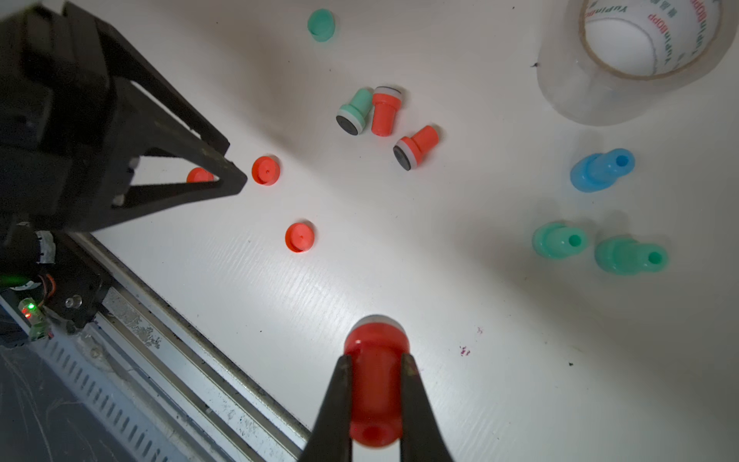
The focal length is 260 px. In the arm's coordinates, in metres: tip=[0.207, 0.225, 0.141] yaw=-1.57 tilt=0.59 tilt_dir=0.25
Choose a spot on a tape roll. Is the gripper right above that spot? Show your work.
Tape roll: at (622, 52)
Spot straight below the gripper: (402, 305)
Offset right in the image ≈ 0.178 m
Offset up in the image ≈ 0.195 m
Image right, in the arm's axes = (cos(yaw), sin(yaw)) = (cos(-1.57), sin(-1.57)) = (0.001, -1.000)
Image up, in the arm's axes = (-sin(yaw), cos(yaw)) = (1.000, 0.001)
Move = offset right × image right + offset up × image up = 0.178 × (0.001, -1.000) + 0.195 × (1.000, 0.001) = (0.195, -0.178) m
Target = tip + move = (0.207, 0.225) + (0.195, -0.178) = (0.402, 0.047) m
Distance to move = √(0.195² + (-0.178)²) = 0.264 m
Lined up (within 0.02 m)? 0.264 ≥ 0.02, so no
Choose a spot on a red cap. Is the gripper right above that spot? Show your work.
Red cap: at (265, 169)
Spot straight below the gripper: (402, 305)
Offset right in the image ≈ -0.134 m
Offset up in the image ≈ 0.119 m
Image right, in the arm's axes = (cos(yaw), sin(yaw)) = (cos(-1.57), sin(-1.57)) = (0.001, -1.000)
Image up, in the arm's axes = (-sin(yaw), cos(yaw)) = (1.000, 0.001)
Move = offset right × image right + offset up × image up = -0.134 × (0.001, -1.000) + 0.119 × (1.000, 0.001) = (0.119, 0.134) m
Target = tip + move = (0.207, 0.225) + (0.119, 0.134) = (0.326, 0.359) m
Distance to move = √(0.119² + 0.134²) = 0.179 m
Lined up (within 0.02 m)? 0.179 ≥ 0.02, so no
